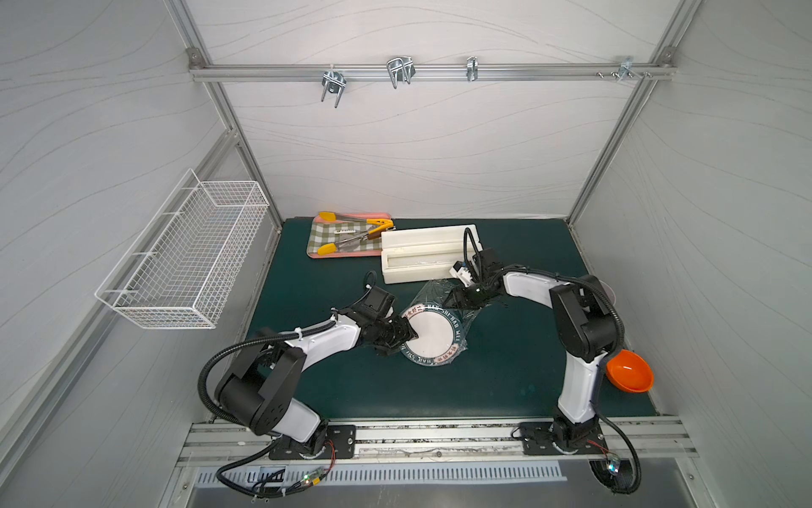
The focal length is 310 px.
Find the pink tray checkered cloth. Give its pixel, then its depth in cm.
(347, 236), 117.3 cm
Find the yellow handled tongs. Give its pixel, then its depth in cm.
(374, 227), 116.7 cm
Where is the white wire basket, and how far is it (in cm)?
(177, 273), 68.0 cm
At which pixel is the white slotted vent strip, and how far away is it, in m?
(556, 470), 0.713 m
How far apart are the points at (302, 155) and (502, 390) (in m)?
0.95
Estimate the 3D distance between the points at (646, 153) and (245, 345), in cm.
110.0
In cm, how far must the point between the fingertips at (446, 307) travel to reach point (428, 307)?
5.7
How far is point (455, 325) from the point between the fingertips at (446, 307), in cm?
6.1
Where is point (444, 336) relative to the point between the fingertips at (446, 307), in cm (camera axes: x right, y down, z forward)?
-1.1, 7.4, -5.0
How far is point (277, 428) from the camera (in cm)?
46.0
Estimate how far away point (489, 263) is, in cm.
82.7
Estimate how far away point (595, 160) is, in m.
1.08
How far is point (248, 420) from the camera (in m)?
0.43
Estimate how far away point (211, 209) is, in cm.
80.5
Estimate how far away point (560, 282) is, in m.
0.59
